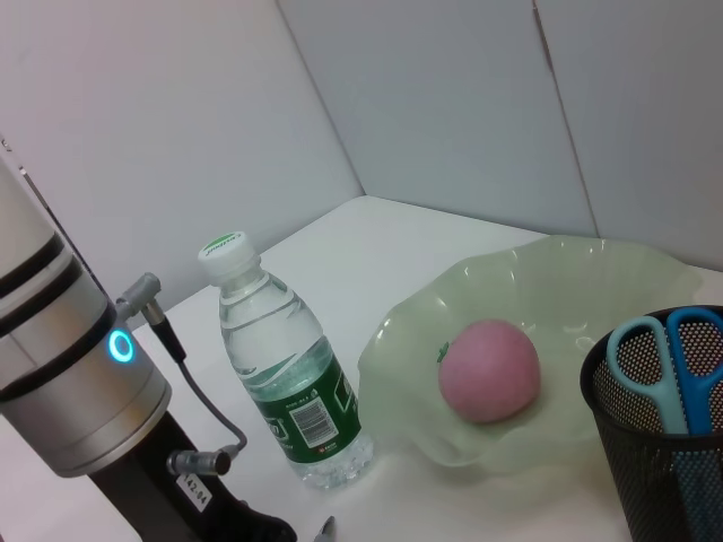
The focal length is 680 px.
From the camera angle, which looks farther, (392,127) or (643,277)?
(392,127)

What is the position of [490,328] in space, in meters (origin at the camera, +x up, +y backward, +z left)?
(-0.035, -0.436, -0.078)

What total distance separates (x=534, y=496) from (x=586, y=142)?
0.285m

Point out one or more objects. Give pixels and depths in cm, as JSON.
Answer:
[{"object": "fruit plate", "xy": [634, 283], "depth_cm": 45.8}]

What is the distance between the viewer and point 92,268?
0.827 m

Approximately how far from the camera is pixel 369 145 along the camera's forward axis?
0.835 m

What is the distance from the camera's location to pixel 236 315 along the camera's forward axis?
40.8 centimetres

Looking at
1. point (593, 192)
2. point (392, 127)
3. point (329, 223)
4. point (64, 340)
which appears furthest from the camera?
point (329, 223)

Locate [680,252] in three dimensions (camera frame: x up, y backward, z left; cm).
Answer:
(1.6, -52.4, -23.6)

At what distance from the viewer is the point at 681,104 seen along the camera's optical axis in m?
0.452

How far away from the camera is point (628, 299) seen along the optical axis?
46.2cm

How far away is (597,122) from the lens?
0.520 metres

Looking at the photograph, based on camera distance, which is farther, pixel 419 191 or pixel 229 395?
pixel 419 191

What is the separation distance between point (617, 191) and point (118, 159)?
55.8 cm

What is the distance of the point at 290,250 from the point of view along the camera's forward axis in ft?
2.818

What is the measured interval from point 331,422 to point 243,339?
7.8cm

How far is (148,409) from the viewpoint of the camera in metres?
0.301

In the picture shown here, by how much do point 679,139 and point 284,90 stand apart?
1.707 feet
